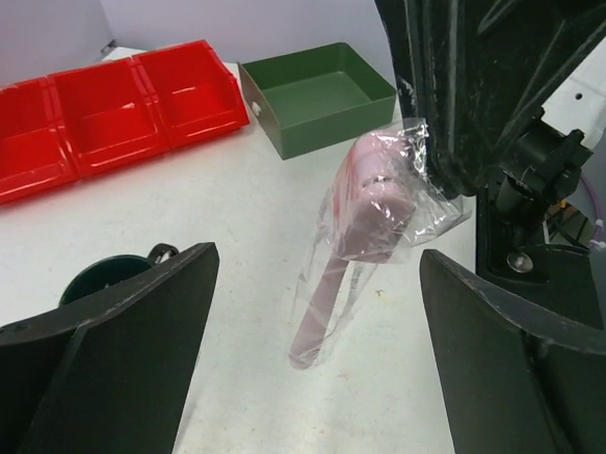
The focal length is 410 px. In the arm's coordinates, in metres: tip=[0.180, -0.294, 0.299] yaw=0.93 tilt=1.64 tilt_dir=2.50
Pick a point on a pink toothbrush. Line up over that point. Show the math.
Pink toothbrush: pixel (353, 231)
Where the gripper would land: (319, 451)
Gap right in the picture ≈ 0.010 m
Gap up in the picture ≈ -0.029 m (measured parallel to the ground, though from here the point appears above the landing spot)
Picture right, in the arm's axes = (cos(yaw), sin(yaw)) = (cos(0.93), sin(0.93)) = (0.598, 0.802)
Picture up, in the arm's axes = (-sin(yaw), cos(yaw)) = (-0.802, 0.598)
Move = gap right × picture right + gap up × picture up = 0.010 × (0.598, 0.802) + (-0.029) × (-0.802, 0.598) = (0.029, -0.009) m
Goal = tip + move = (0.180, -0.294) + (0.029, -0.009) = (0.209, -0.303) m
Length of the move = √(0.029² + (-0.009)²) = 0.030 m
Lined up before the move (within 0.02 m)? 0.030 ≥ 0.02, so no
